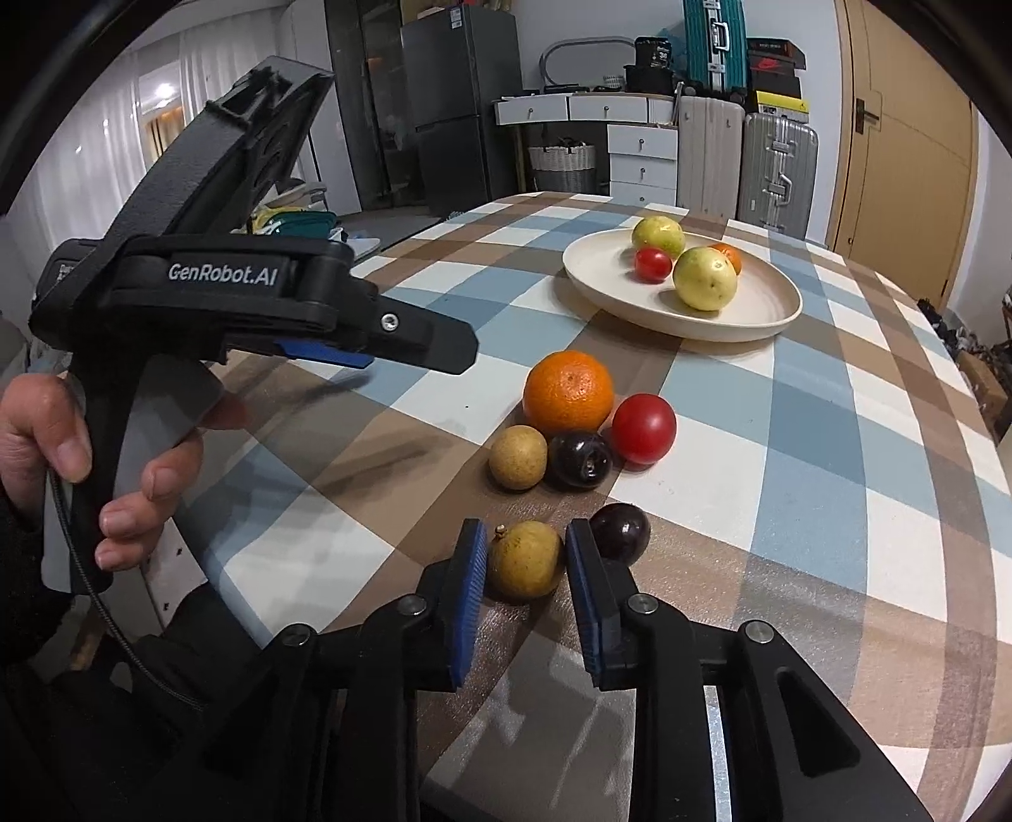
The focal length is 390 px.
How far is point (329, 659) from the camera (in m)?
0.063
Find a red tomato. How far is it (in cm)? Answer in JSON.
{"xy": [644, 420], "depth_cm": 17.3}
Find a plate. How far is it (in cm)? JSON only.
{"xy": [764, 306], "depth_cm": 29.1}
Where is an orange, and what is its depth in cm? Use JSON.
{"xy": [567, 392], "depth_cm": 18.0}
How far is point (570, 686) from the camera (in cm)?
12.3
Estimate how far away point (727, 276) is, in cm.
24.9
